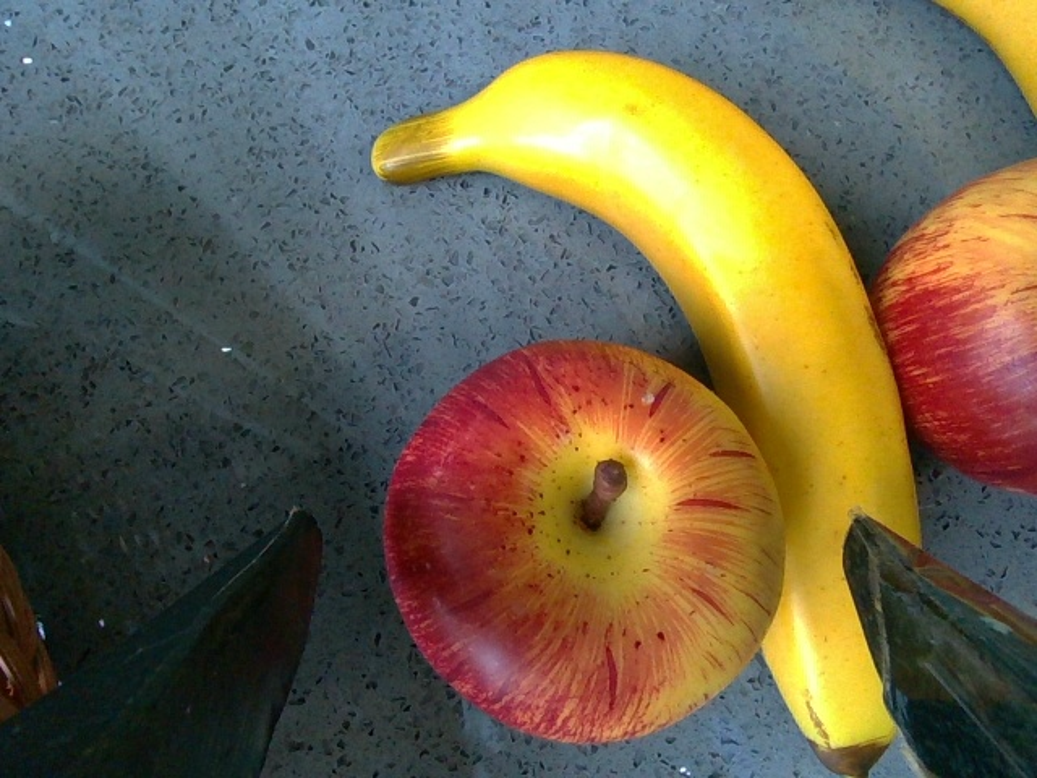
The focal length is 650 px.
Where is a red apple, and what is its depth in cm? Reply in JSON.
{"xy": [585, 534], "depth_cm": 10.9}
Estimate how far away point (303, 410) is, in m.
0.170
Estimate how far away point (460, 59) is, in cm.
19.7
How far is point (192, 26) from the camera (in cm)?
19.8
